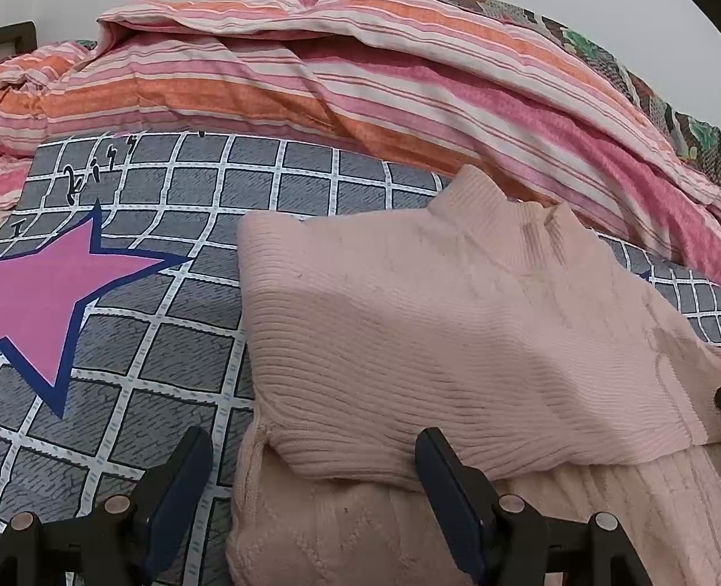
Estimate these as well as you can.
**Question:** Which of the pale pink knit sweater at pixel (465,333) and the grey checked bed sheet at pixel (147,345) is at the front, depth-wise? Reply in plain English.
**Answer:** The grey checked bed sheet is nearer the lens.

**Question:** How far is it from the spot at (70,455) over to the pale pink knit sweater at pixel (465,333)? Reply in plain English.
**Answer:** Just about 6.9 inches.

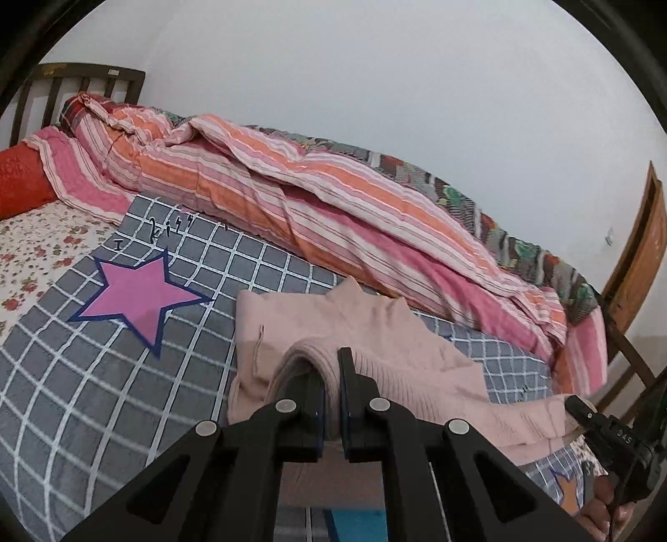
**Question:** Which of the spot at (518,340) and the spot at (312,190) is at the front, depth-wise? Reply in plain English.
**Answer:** The spot at (312,190) is nearer the lens.

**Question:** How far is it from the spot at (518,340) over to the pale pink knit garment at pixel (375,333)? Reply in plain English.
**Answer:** Just about 15.9 inches.

